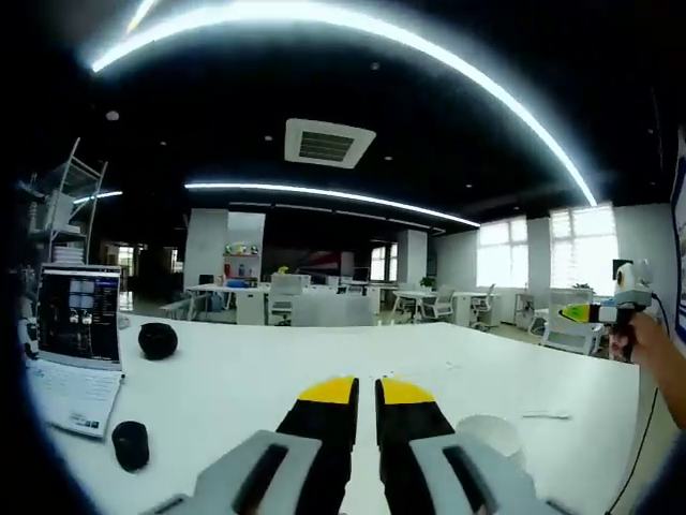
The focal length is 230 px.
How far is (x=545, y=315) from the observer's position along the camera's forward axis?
1.638 m

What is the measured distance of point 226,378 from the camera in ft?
1.386

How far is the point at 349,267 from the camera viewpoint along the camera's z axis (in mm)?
5482

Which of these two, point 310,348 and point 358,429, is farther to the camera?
point 310,348

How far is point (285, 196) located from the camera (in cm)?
443.3

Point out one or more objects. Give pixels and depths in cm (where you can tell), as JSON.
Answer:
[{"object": "white table", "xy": [322, 365], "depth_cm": 59.4}, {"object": "open laptop", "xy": [76, 334]}, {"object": "white cup", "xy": [490, 435], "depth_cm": 21.0}, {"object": "black mouse", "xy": [131, 444]}]

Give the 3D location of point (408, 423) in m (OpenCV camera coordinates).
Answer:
(0.018, 0.054, 0.069)

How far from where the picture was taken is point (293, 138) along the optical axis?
6.757 feet

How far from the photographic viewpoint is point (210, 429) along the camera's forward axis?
0.234 meters

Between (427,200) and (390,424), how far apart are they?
4.566 meters

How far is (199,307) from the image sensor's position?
317.2 cm

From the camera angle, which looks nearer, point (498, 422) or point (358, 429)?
point (498, 422)

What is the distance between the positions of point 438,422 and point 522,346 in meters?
0.951

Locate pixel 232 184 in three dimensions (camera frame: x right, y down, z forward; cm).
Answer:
(-222.1, -157.3, 321.6)

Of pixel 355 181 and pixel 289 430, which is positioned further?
pixel 355 181

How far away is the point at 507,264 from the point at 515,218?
1.102 m

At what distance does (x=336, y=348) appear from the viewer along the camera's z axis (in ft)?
2.489

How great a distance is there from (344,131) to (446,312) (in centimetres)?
331.4
